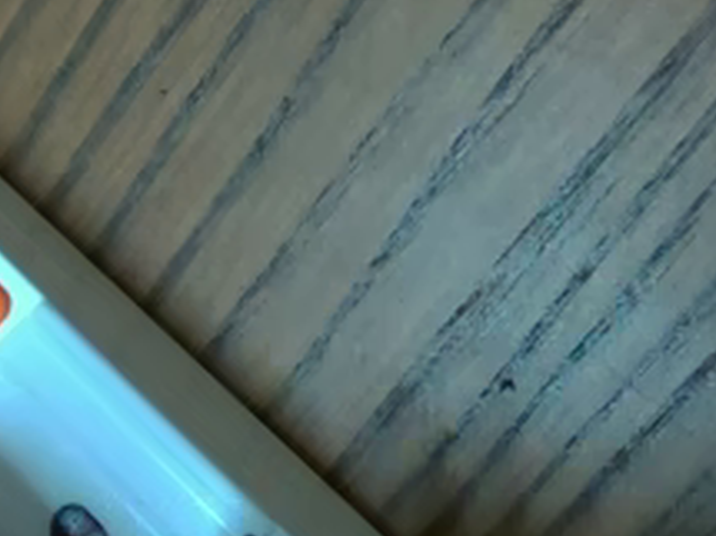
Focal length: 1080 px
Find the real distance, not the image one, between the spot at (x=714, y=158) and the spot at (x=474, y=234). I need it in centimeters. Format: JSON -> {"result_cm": 2.5}
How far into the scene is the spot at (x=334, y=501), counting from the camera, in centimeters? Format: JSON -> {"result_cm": 12.0}
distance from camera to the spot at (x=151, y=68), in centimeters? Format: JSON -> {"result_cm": 13.2}
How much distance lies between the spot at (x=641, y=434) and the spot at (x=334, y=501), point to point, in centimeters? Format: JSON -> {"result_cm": 3.3}
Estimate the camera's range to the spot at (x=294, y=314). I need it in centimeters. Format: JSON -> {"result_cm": 12.5}
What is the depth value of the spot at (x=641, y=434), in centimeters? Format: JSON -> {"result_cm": 11.3}
